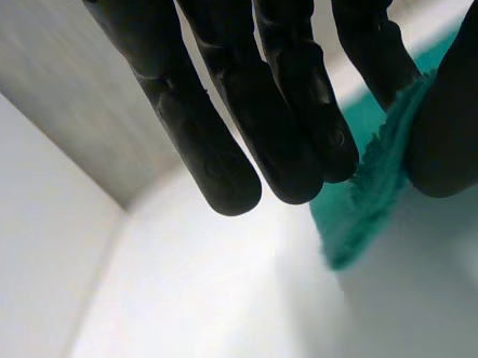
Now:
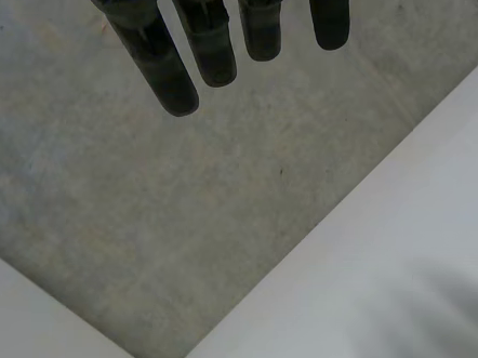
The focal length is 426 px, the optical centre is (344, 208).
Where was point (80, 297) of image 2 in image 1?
[43, 110]
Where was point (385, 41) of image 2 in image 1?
out of view
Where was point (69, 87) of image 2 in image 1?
out of view
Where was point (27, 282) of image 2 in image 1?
out of view
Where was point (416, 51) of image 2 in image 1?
out of view
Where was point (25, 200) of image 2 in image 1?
out of view
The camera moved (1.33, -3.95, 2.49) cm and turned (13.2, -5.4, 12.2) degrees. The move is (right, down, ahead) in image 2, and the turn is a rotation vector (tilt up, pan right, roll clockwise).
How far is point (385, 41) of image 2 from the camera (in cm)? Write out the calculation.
Match in image 1: out of view, so can't triangulate
Depth by eye ≈ 66.2 cm
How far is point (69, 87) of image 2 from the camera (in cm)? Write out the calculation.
Match in image 1: out of view, so can't triangulate
Depth by eye ≈ 57.3 cm
